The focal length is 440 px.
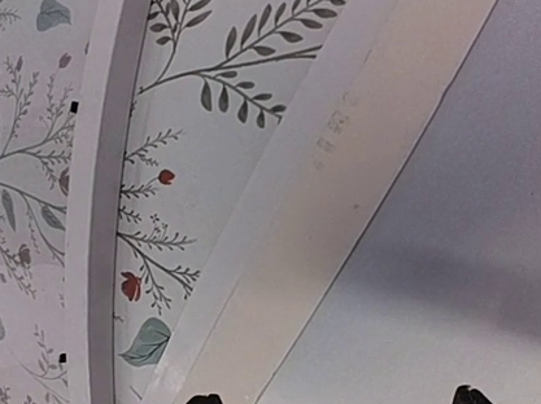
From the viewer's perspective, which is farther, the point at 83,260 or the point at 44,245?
the point at 44,245

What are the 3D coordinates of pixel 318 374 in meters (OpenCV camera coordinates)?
(0.014, 0.055, 0.133)

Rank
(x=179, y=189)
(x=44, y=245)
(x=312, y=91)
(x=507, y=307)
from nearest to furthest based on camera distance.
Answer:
1. (x=507, y=307)
2. (x=312, y=91)
3. (x=179, y=189)
4. (x=44, y=245)

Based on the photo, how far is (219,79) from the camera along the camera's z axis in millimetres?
145

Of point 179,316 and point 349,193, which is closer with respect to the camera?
point 349,193

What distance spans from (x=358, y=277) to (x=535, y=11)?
0.093 m

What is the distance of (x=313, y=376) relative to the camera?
13.4 centimetres

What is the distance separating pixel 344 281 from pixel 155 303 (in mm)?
76

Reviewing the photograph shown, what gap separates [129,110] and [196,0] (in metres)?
0.048

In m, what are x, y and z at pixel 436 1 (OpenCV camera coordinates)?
(0.046, -0.058, 0.111)

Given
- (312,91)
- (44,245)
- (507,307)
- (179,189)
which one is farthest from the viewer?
(44,245)

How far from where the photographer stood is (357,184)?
0.124 meters

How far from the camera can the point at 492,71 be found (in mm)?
106

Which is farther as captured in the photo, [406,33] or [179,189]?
[179,189]

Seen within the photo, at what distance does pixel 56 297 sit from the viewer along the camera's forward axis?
19.1 centimetres

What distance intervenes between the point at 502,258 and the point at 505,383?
38mm

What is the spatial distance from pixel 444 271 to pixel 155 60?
0.125 meters

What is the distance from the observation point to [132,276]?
0.550 ft

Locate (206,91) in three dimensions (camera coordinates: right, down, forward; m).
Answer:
(-0.022, -0.038, 0.148)

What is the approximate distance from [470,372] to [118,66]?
0.154 m

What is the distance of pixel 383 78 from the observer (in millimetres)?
119

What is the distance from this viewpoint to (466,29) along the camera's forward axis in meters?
0.108

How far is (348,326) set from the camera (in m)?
0.128
